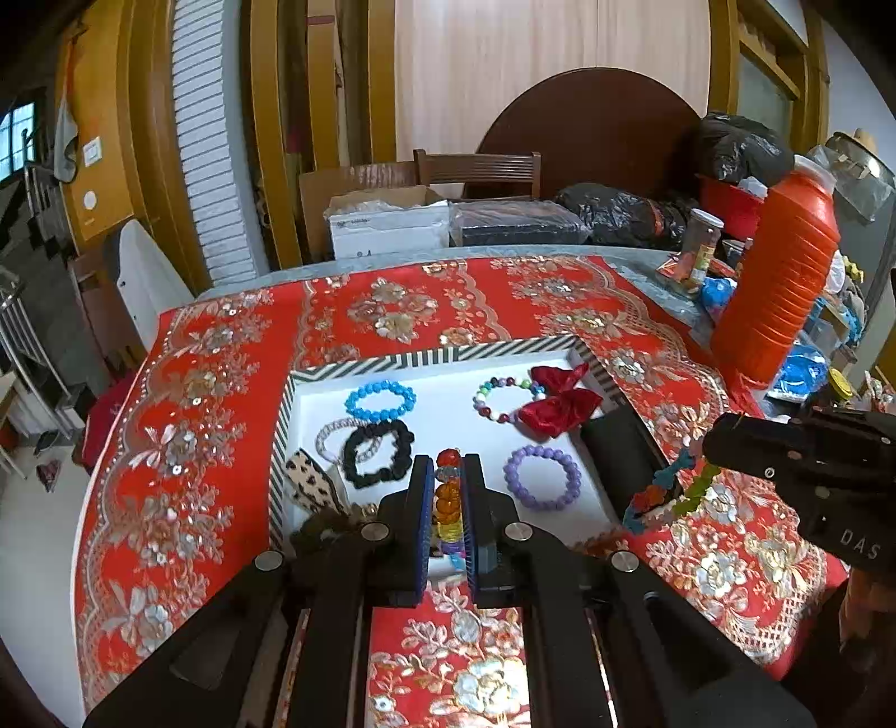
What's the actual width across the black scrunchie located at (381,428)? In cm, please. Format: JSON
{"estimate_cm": 6.2}
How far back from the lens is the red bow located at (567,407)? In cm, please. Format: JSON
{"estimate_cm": 32.3}
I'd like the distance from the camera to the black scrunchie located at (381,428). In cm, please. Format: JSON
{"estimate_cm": 31.2}
